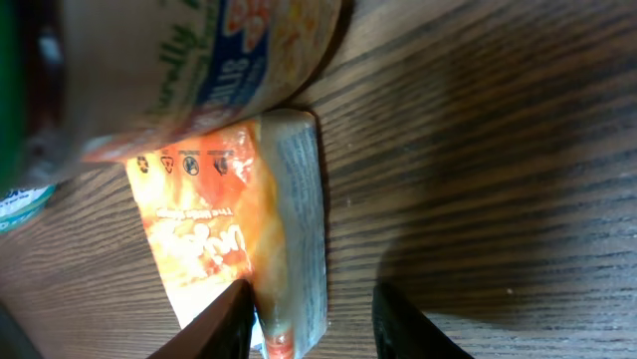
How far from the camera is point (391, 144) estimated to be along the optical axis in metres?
0.081

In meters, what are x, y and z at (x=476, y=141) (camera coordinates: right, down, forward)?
(0.036, -0.008, 0.072)

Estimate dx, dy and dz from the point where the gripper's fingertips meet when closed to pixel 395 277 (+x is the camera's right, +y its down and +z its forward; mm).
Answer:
(24, -5, 1)

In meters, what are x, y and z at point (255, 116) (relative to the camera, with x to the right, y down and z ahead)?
(-0.014, -0.014, 0.074)

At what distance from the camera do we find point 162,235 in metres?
0.098

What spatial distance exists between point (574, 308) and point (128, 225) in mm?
170

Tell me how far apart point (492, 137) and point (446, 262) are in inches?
1.40

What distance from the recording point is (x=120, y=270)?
17.4 centimetres

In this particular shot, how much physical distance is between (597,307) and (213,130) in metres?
0.096

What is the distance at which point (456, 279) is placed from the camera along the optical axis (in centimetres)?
8.7

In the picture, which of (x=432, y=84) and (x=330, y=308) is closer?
(x=432, y=84)

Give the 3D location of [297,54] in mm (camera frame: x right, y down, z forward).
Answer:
(-4, -26, 67)

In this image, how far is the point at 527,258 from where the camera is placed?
7.7 cm

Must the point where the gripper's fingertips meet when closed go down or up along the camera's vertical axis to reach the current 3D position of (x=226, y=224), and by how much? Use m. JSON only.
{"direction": "up", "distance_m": 0.023}

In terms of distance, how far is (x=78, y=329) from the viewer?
9.61 inches

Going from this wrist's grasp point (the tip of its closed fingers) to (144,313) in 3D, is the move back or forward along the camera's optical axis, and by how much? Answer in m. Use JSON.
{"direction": "forward", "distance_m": 0.087}

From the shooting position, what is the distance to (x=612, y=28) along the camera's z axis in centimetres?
5.6

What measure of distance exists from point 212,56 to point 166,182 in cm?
5.2

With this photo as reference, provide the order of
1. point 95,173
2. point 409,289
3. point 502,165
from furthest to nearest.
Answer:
point 95,173
point 409,289
point 502,165

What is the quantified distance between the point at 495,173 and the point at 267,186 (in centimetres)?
5.2

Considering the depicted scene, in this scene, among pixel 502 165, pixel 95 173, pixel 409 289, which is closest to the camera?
pixel 502 165

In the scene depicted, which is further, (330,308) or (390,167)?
(330,308)

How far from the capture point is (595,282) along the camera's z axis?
72mm

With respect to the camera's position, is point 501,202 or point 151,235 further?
point 151,235

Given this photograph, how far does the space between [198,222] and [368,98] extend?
0.056 m

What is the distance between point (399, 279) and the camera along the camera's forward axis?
0.313ft

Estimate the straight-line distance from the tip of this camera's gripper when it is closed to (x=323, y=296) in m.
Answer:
0.010
